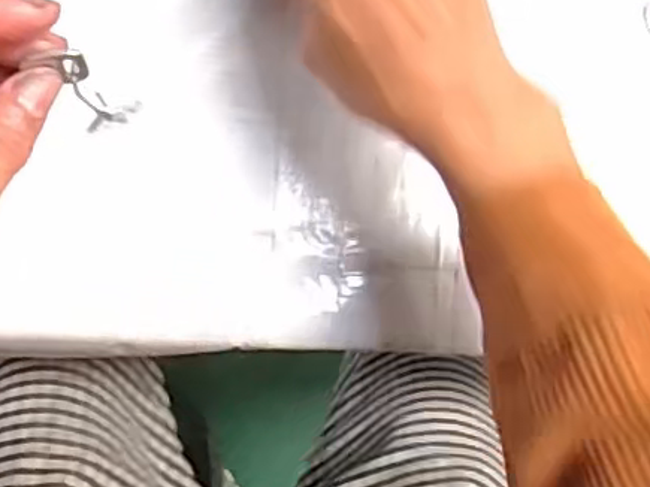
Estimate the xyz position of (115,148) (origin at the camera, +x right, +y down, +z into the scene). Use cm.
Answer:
(-8.9, -4.1, 38.3)

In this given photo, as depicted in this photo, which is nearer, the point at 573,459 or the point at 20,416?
the point at 573,459

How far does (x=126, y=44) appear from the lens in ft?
1.274

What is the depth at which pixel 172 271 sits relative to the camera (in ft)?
1.284

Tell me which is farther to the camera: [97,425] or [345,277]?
[97,425]

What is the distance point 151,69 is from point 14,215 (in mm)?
86

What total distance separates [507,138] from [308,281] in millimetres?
124

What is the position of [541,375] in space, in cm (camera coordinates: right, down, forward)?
(6.9, 4.2, 30.1)

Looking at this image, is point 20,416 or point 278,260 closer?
point 278,260

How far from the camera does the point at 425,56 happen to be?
1.034 feet

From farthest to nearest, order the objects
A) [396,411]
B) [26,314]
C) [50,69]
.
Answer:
[396,411]
[26,314]
[50,69]

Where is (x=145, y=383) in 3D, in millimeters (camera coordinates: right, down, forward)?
(-113, 88, 569)

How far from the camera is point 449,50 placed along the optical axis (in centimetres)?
31.5

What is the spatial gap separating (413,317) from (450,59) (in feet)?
0.437

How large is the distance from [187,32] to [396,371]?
0.310 meters

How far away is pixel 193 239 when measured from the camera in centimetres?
39.3

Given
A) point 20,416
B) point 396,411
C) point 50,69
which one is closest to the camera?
point 50,69

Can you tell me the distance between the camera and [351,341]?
0.399 meters

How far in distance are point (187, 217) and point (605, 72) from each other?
0.206 metres

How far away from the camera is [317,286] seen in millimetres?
398

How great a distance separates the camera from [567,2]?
0.432m

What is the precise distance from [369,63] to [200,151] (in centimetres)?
10.4

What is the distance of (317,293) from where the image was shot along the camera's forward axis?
0.398 m
